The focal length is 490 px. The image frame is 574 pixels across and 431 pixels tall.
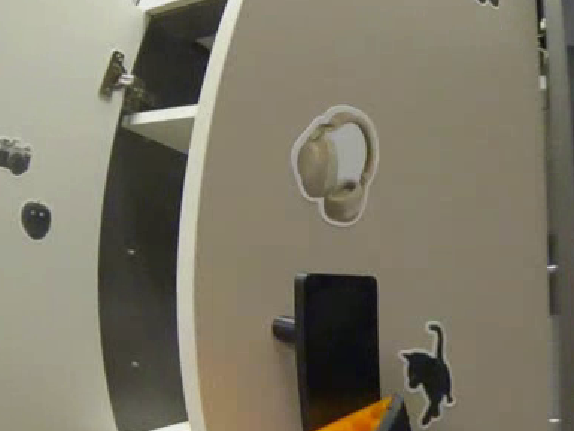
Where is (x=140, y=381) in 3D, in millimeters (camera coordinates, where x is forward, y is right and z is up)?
(610, -227, -250)

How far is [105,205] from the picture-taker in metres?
0.580

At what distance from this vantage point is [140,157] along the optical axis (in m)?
0.639

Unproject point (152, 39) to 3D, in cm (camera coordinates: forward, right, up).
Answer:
(61.9, -21.2, 25.9)

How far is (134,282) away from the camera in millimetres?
627

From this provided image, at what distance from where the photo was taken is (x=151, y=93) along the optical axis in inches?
24.92

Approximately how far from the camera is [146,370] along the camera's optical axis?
2.051ft

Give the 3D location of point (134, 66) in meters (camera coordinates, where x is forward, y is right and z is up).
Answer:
(0.596, -0.222, 0.207)

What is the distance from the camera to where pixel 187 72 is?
27.25 inches

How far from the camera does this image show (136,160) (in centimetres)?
63.2

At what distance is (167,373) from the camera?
0.662 meters

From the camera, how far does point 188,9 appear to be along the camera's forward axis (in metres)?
0.587
